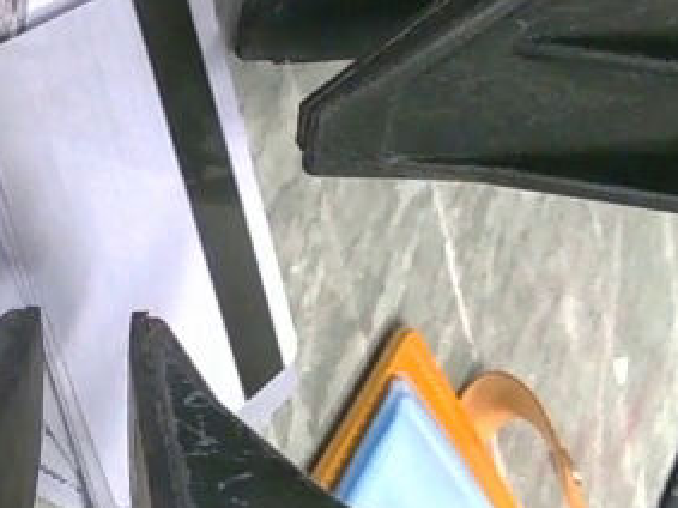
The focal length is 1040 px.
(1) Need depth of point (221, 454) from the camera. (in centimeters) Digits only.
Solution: 9.2
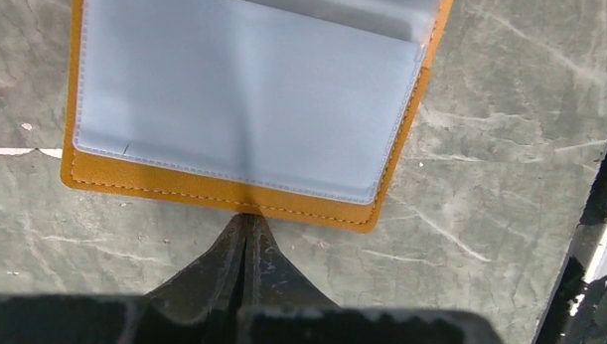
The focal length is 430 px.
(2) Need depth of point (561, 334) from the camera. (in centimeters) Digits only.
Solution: 18.9
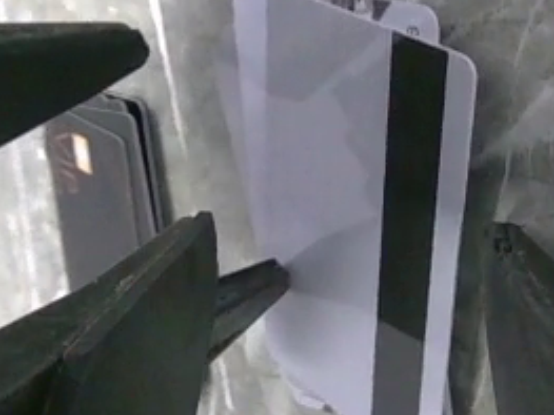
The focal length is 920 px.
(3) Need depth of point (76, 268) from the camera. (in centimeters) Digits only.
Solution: 30.1
